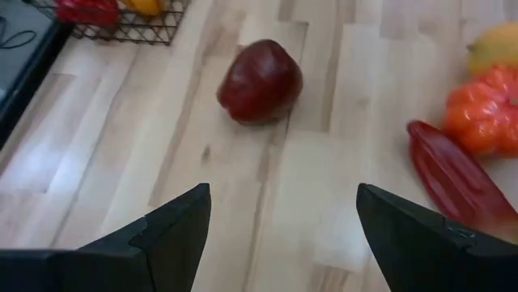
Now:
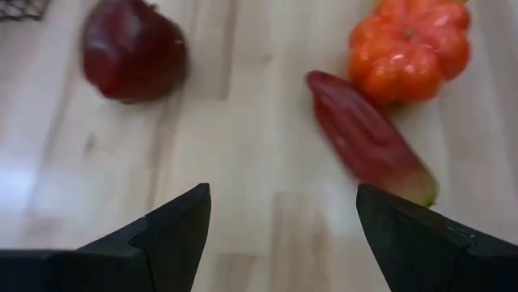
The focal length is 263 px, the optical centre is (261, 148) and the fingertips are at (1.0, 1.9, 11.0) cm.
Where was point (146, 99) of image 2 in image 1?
[261, 123]
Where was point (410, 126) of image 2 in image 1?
[503, 179]
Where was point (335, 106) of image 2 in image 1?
[434, 153]
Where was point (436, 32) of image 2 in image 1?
out of view
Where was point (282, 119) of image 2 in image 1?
[378, 157]
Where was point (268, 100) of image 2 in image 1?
[365, 139]
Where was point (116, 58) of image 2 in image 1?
[253, 90]
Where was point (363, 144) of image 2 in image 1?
[461, 190]
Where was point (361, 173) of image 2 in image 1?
[454, 216]
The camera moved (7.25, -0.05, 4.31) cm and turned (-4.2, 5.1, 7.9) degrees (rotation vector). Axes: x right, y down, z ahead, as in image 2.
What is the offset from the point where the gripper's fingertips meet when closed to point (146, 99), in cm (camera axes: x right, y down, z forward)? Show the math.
Same point in image 1: (261, 123)
Lens distortion: small
Without the rotation = (261, 123) rotated by (4.2, -5.1, -7.9) degrees = (233, 105)
Parallax in x = 233 - 146 = 87 px
Pixels from centre = 233 - 261 = -28 px
Depth = (focal length * move right - pixels from centre * move ahead) / parallax = (263 * 7.25 - (-28) * 4.31) / 87 = (1906.75 - (-120.68)) / 87 = 2027.43 / 87 = 23.3 cm
Right of the camera = (x - centre x) * depth / focal length = (146 - 261) * 23.3 / 263 = -10.2 cm
Down from the camera = (y - centre y) * depth / focal length = (99 - 148) * 23.3 / 263 = -4.3 cm
From the fingertips = (right, down, depth) - fingertips = (-10.2, -4.3, 23.3) - (1.0, 1.9, 11.0) = (-11.2, -6.2, 12.3) cm
Would the fingertips close on that exact spot? no
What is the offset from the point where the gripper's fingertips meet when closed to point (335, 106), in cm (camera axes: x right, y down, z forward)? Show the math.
Same point in image 1: (434, 153)
Lens distortion: small
Without the rotation = (434, 153) rotated by (4.2, -5.1, -7.9) degrees = (401, 113)
Parallax in x = 401 - 335 = 66 px
Pixels from centre = 401 - 261 = 140 px
Depth = (focal length * move right - pixels from centre * move ahead) / parallax = (263 * 7.25 - 140 * 4.31) / 66 = (1906.75 - 603.4) / 66 = 1303.35 / 66 = 19.7 cm
Right of the camera = (x - centre x) * depth / focal length = (335 - 261) * 19.7 / 263 = 5.5 cm
Down from the camera = (y - centre y) * depth / focal length = (106 - 148) * 19.7 / 263 = -3.1 cm
From the fingertips = (right, down, depth) - fingertips = (5.5, -3.1, 19.7) - (1.0, 1.9, 11.0) = (4.5, -5.0, 8.7) cm
Would the fingertips close on that exact spot? no
